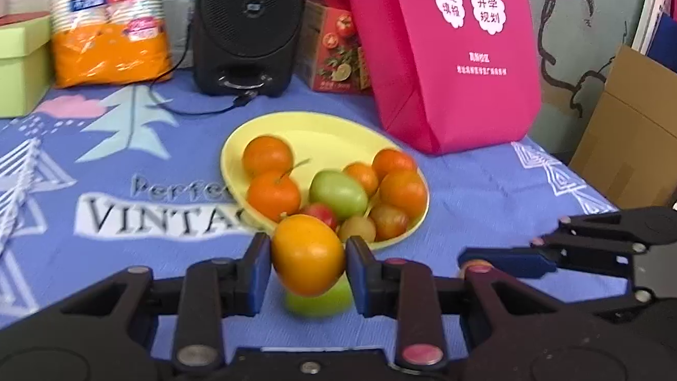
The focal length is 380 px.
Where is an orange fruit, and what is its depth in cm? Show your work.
Location: (308, 255)
Edge pixels: (292, 214), (323, 293)
Size in pixels = √((323 − 292)² + (293 − 214)²) = 85 px
Real size ≈ 3.3 cm
Depth = focal length × real size ÷ size in pixels = 380 × 3.3 ÷ 85 = 14.8 cm
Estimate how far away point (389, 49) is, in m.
0.41
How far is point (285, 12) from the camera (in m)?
0.42
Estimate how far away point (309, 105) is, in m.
0.45
